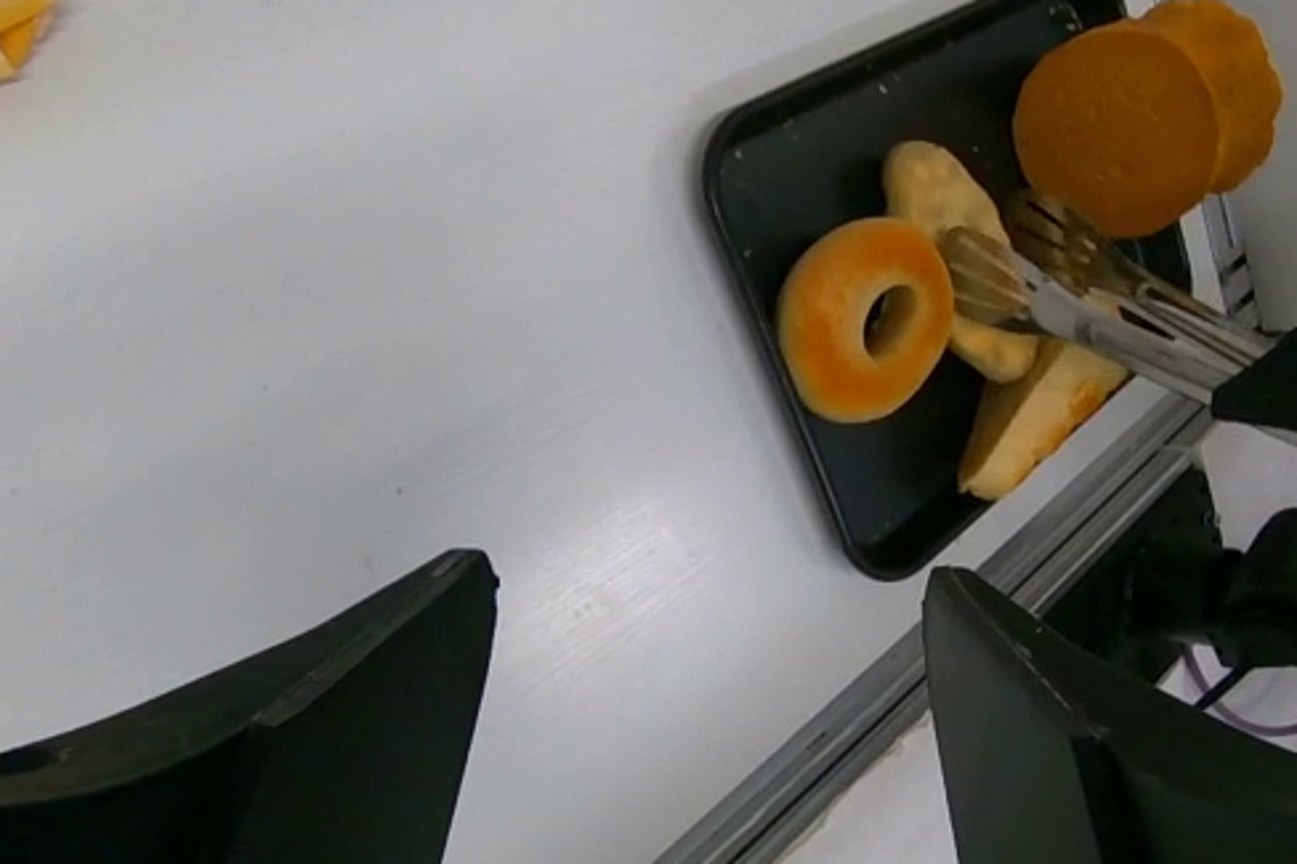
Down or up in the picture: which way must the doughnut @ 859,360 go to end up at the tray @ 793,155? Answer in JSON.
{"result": "up"}
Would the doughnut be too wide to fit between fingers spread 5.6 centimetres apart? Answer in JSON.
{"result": true}
